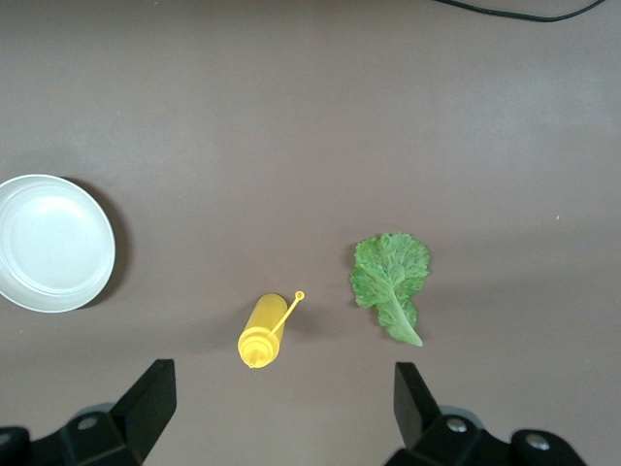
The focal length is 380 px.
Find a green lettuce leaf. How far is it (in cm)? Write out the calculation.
Pixel: (389, 274)
Opposite edges: (384, 327), (393, 234)
Span in pixels = sqrt((393 - 384)^2 + (327 - 234)^2) = 93 px
Physical span ≈ 13.8 cm
Depth = focal length * physical span / span in pixels = 380 * 13.8 / 93 = 56.4 cm
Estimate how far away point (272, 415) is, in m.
0.59
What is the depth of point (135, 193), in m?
0.54
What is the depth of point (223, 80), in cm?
52.0
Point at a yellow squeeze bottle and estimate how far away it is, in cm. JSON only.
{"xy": [262, 335], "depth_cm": 42.3}
